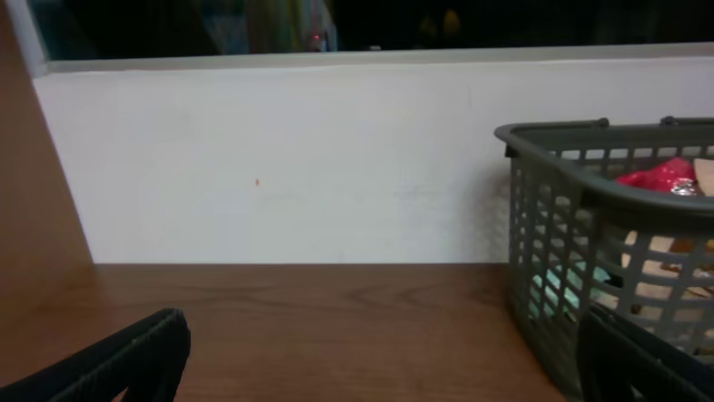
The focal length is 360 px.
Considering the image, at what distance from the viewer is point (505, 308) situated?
566mm

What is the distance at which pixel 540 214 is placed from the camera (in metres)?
0.405

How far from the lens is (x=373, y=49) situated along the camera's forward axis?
605 millimetres

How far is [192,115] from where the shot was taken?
611mm

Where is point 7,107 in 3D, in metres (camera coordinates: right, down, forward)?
(-0.551, -0.146, 0.562)

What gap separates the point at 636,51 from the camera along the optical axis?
1.844ft

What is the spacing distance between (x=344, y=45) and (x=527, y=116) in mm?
324

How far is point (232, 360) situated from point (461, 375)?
0.979ft

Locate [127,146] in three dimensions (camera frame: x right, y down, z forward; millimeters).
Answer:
(-410, -96, 636)

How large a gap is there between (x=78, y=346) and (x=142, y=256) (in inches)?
9.09

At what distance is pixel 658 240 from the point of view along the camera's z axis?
0.288 meters

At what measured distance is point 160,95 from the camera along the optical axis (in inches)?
23.64

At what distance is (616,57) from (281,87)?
1.725 ft

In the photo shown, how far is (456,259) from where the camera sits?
688 millimetres

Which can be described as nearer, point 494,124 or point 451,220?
point 494,124

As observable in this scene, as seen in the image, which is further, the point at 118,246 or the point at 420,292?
the point at 118,246

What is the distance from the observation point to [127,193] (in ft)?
2.200

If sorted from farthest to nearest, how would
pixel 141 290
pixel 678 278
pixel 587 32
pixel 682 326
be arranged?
pixel 141 290 > pixel 587 32 > pixel 682 326 > pixel 678 278

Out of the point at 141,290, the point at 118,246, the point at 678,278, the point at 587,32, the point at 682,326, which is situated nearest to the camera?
the point at 678,278

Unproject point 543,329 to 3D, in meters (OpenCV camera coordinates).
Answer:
(0.224, 0.156, 0.436)

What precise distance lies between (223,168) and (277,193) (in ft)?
0.341

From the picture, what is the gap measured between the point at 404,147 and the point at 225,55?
343 millimetres

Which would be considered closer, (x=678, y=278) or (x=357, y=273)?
(x=678, y=278)
